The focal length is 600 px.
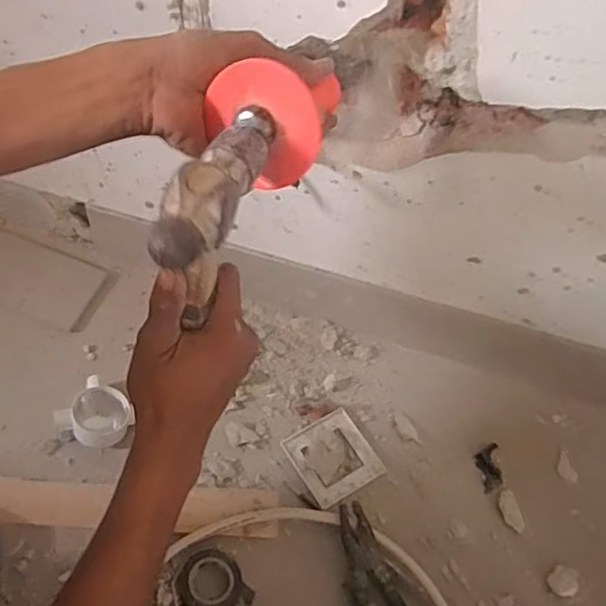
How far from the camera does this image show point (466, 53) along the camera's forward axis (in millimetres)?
466

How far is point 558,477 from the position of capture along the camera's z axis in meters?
0.711

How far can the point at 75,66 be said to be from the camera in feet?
1.151

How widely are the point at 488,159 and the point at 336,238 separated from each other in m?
0.177

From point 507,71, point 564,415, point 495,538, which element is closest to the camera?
point 507,71

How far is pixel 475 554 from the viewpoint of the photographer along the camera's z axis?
2.119ft

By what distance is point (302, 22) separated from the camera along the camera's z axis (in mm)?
463

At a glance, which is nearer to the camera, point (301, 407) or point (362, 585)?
point (362, 585)

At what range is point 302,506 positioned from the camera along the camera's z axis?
2.083 feet

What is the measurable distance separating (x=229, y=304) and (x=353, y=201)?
10.40 inches

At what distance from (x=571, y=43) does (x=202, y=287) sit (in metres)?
0.299

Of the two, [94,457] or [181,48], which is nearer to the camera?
[181,48]

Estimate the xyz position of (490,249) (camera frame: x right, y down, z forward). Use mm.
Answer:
(175, -50, 612)

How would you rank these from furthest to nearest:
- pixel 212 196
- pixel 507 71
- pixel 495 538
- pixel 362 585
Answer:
pixel 495 538 > pixel 362 585 > pixel 507 71 > pixel 212 196

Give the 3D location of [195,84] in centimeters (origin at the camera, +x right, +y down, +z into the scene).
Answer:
(-6.8, -13.2, 36.3)

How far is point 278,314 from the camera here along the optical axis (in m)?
0.765

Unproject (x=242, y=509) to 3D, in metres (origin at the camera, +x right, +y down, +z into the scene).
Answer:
(-0.068, 0.218, 0.625)

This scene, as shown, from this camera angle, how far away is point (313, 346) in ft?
2.463

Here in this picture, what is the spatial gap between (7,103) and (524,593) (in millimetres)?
639

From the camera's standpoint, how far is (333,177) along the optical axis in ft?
1.899

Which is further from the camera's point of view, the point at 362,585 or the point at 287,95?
the point at 362,585

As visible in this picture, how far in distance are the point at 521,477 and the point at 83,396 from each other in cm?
49.8

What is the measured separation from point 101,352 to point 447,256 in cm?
41.1
